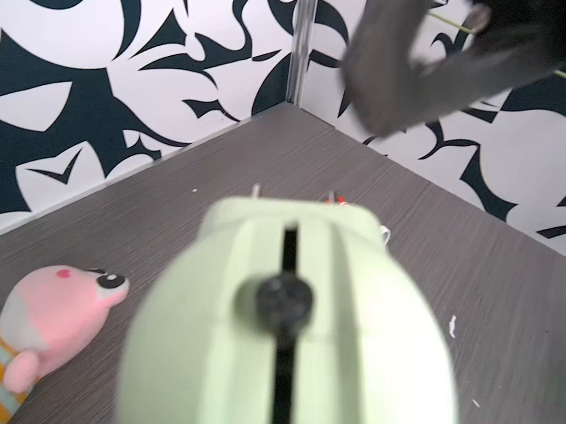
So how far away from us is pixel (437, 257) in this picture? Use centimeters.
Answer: Close to 55.7 cm.
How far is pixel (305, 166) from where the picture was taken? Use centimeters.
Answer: Roughly 69.1 cm.
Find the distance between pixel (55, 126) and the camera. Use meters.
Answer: It's about 0.475 m away.
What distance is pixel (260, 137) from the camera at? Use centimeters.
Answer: Its depth is about 74.8 cm.
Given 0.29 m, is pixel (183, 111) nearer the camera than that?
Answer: No.
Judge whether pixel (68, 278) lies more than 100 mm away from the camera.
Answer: Yes.
